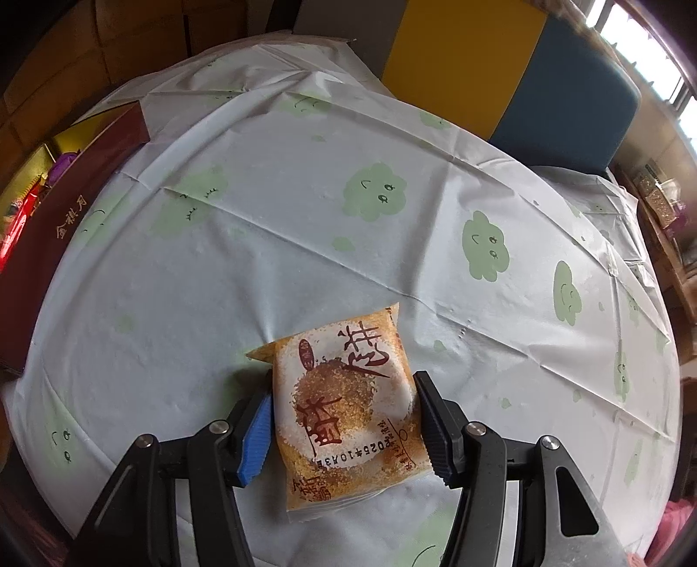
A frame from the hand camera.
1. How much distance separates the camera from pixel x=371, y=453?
0.088 m
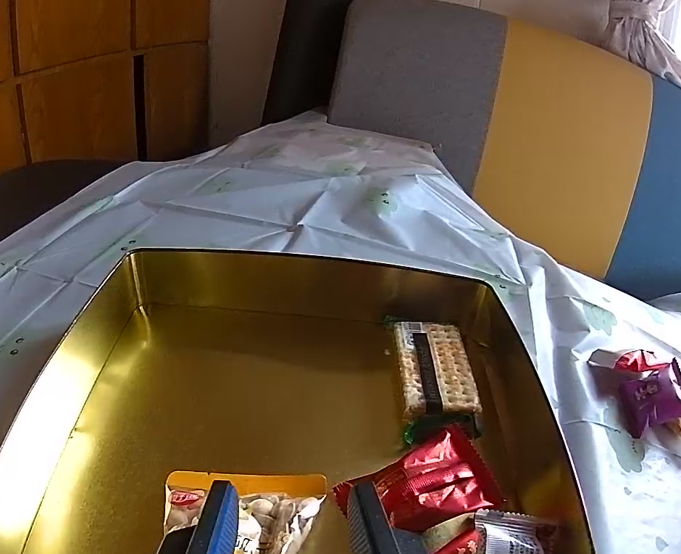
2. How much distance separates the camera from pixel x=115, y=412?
0.235 m
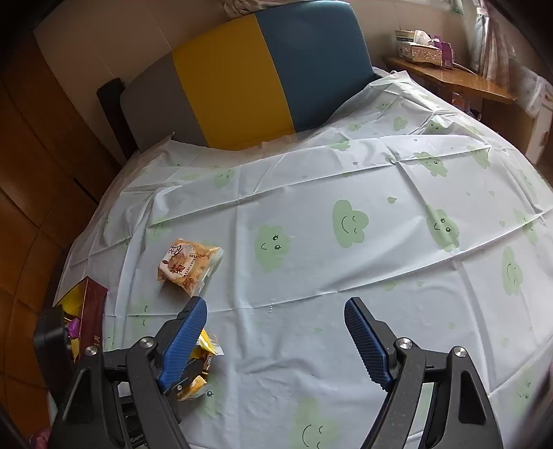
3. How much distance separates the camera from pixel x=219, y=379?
0.183 m
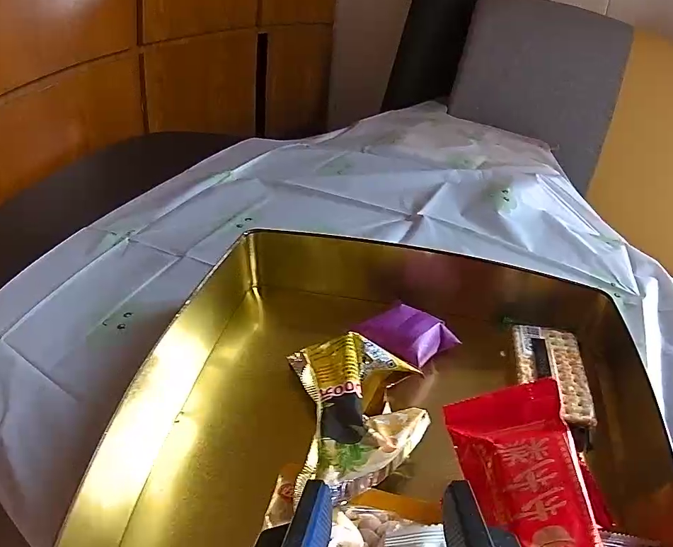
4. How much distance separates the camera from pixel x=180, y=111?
0.911 m
